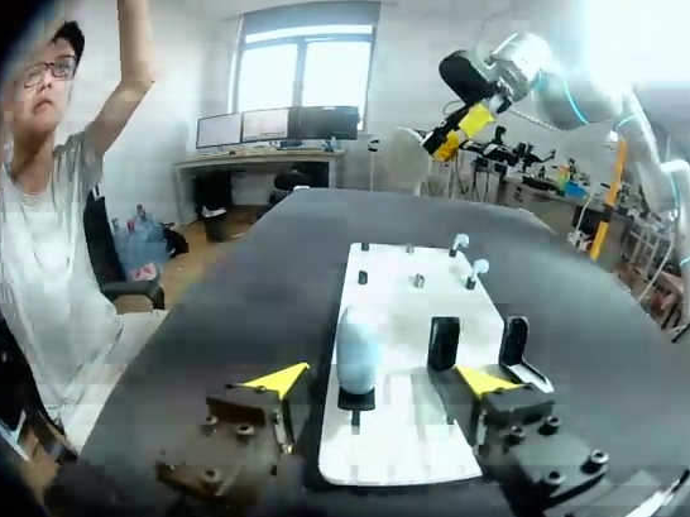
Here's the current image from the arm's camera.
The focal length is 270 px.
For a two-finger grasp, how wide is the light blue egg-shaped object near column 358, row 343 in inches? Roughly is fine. 1
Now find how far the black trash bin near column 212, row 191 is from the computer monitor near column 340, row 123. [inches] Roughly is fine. 60
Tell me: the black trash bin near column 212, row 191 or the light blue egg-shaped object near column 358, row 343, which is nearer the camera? light blue egg-shaped object
